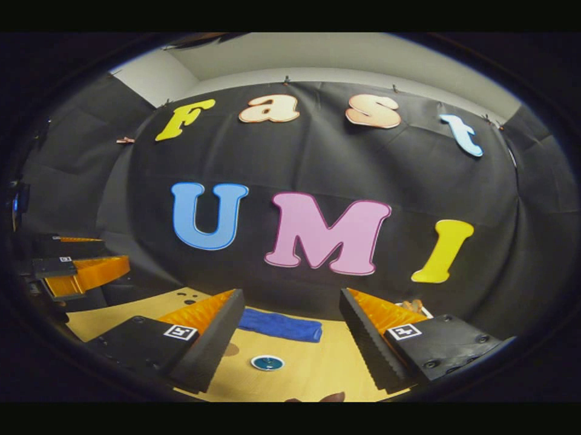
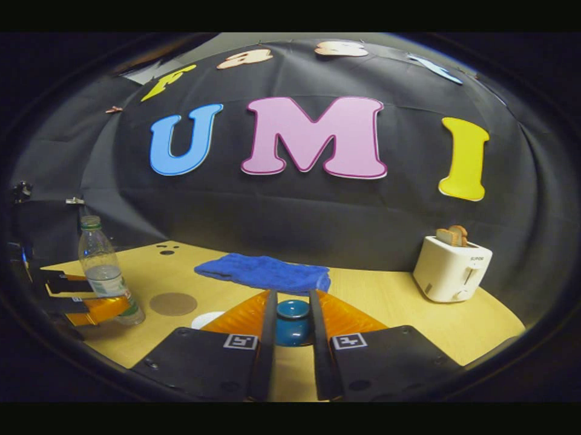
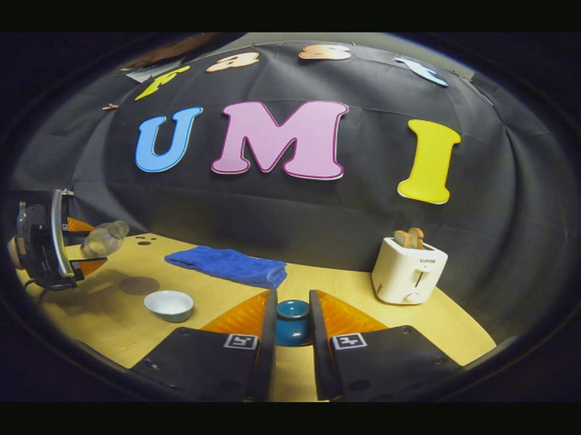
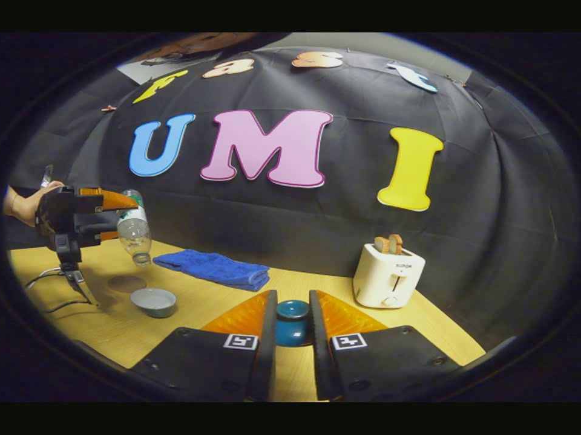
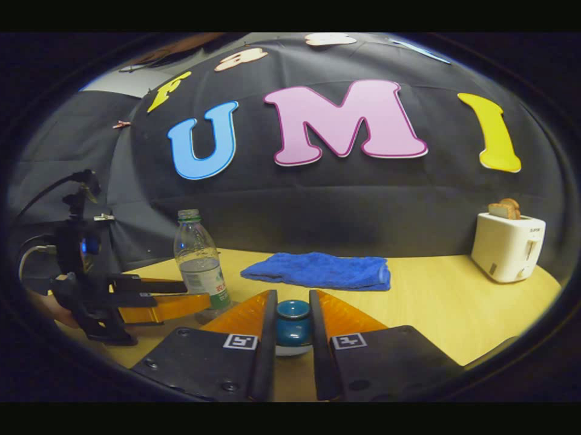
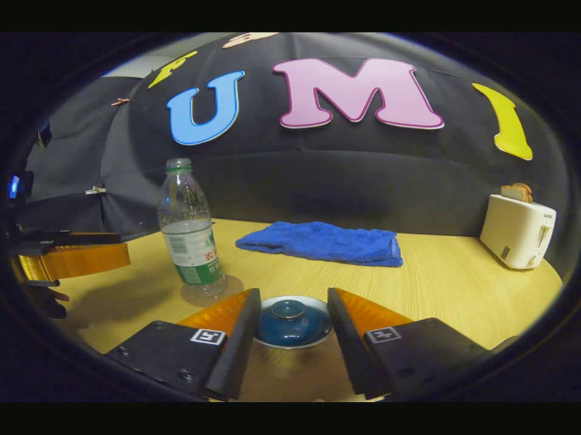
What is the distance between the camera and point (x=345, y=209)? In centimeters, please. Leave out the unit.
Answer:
43.6
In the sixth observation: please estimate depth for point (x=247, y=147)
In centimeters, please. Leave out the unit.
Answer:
44.6
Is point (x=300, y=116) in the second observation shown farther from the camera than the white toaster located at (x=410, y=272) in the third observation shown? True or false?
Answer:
true
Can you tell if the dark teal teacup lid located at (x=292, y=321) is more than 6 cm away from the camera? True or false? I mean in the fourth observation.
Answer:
true
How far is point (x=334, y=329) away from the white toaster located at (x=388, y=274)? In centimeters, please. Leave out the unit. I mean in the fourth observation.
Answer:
29.1
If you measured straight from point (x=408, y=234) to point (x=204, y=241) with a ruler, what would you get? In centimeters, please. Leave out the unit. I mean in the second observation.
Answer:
65.0
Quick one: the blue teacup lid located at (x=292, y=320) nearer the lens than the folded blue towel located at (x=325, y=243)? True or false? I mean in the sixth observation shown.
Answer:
true
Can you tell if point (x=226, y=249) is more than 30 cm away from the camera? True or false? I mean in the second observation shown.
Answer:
true
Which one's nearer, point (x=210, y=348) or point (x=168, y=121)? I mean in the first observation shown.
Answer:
point (x=210, y=348)
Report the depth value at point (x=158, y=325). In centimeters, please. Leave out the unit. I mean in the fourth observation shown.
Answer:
17.1
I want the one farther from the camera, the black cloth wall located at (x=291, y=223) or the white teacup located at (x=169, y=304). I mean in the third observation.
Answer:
black cloth wall
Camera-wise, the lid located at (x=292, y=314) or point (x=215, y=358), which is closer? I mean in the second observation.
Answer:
point (x=215, y=358)
